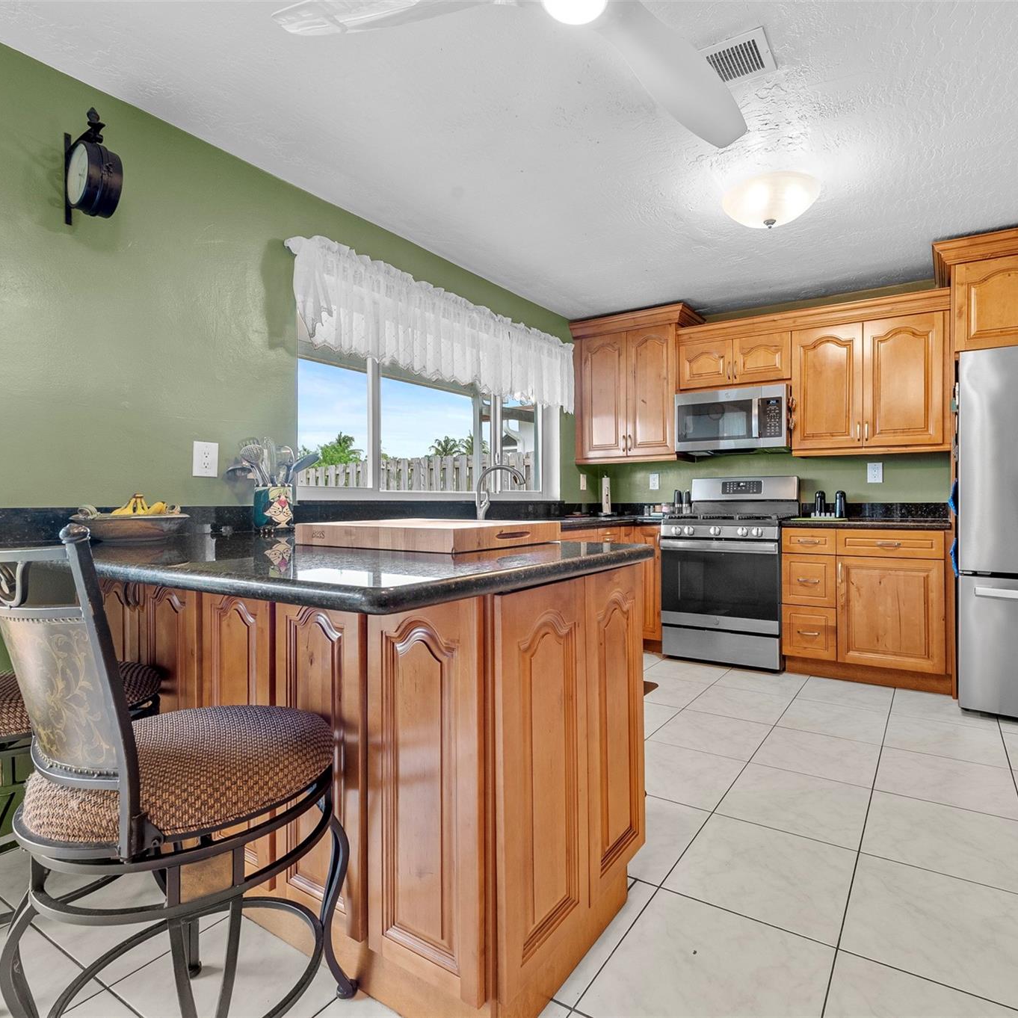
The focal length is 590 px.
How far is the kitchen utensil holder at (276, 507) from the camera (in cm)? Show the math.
Endpoints: (273, 485), (273, 529)
Real size ≈ 17.4 cm
Apparent size = 529 - 485 = 44 px
Distance from the camera = focal length · real size / apparent size = 590 · 17.4 / 44 = 233.3 cm
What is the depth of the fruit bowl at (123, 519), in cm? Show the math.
Endpoints: (70, 520), (180, 508)
Real size ≈ 34.6 cm
Apparent size = √((180 - 70)² + (520 - 508)²) = 111 px
Distance from the camera = focal length · real size / apparent size = 590 · 34.6 / 111 = 183.9 cm
